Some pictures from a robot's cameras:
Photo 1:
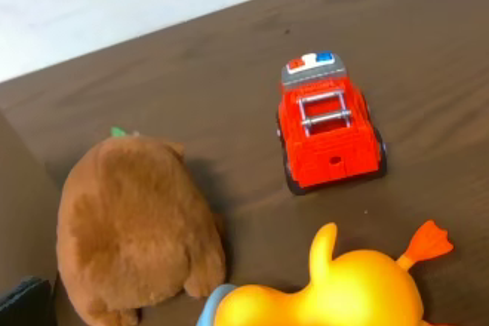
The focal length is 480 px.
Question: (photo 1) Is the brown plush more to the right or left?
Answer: left

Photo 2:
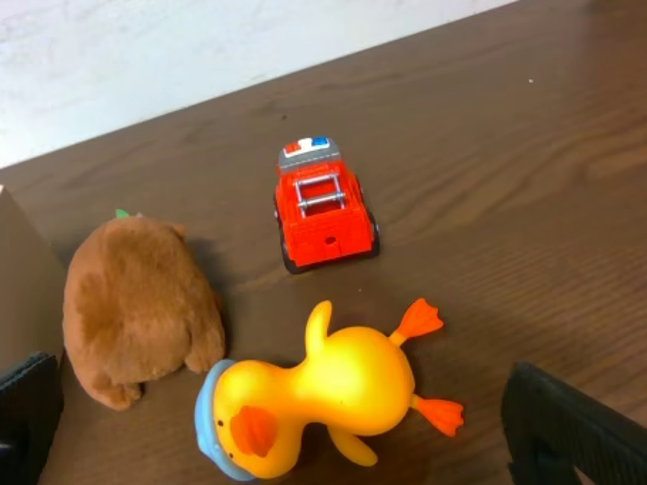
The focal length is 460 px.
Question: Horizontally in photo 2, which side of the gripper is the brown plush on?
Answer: left

